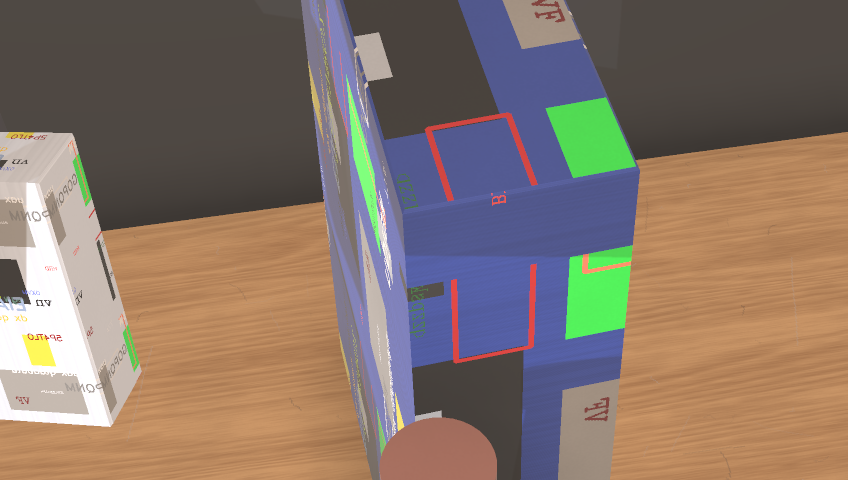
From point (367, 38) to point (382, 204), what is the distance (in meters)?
0.04

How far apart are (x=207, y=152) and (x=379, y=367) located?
26.6 centimetres

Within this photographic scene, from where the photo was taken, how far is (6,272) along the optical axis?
0.46 metres

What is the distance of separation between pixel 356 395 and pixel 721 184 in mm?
224

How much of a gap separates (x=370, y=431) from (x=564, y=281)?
235mm

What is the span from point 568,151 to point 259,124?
15.17 inches

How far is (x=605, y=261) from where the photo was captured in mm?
418

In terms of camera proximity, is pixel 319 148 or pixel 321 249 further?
pixel 321 249

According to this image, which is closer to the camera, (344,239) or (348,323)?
(344,239)

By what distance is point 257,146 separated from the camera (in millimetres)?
777

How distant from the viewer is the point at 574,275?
42.0 centimetres

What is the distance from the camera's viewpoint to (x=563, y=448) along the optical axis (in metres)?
0.48

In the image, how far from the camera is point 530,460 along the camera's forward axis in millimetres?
479

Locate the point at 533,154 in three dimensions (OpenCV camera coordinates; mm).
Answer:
(27, -21, 399)

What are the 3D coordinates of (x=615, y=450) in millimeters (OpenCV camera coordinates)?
(81, 90, 690)

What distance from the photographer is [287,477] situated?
2.252 ft

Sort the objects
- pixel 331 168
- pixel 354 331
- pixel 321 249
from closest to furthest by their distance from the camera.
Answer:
1. pixel 331 168
2. pixel 354 331
3. pixel 321 249

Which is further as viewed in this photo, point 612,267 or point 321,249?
point 321,249

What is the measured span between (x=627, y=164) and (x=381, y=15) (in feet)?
0.28

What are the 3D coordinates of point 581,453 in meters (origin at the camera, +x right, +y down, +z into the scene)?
(0.047, 0.064, 0.483)

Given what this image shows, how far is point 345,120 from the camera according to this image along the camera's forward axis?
19.37 inches

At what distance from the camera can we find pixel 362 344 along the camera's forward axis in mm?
595

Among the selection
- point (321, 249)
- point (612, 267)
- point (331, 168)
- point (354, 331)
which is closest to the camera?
point (612, 267)
